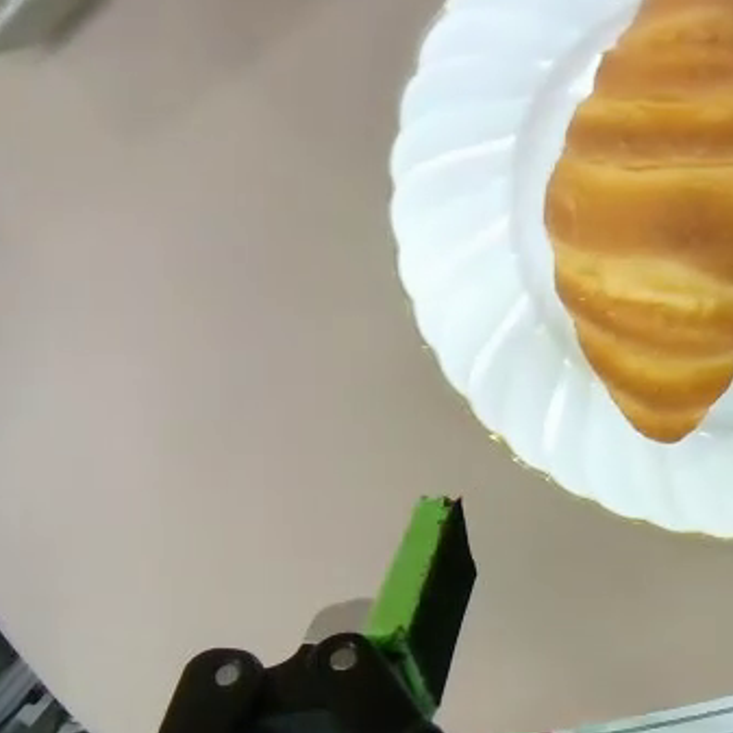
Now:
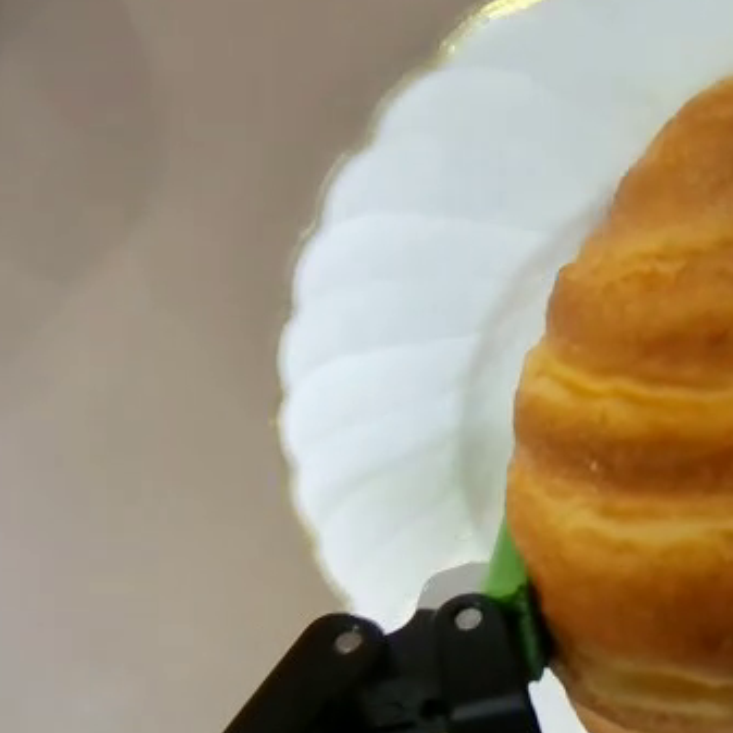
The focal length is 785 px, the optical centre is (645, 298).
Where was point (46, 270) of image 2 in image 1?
[211, 60]
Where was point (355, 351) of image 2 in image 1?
[451, 104]
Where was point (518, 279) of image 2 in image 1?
[566, 59]
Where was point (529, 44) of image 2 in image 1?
out of view
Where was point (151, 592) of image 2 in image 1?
[234, 334]
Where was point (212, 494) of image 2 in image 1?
[311, 235]
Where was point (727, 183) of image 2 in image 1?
out of view
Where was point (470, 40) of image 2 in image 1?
out of view
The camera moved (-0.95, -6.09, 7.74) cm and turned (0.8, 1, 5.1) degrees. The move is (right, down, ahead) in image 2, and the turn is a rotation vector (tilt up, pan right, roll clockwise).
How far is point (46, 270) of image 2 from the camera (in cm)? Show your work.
Same point in image 1: (211, 60)
Lens distortion: too large to triangulate
Depth ≈ 16.5 cm
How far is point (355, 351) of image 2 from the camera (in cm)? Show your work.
Same point in image 1: (451, 104)
Lens distortion: too large to triangulate
Depth ≈ 15.1 cm
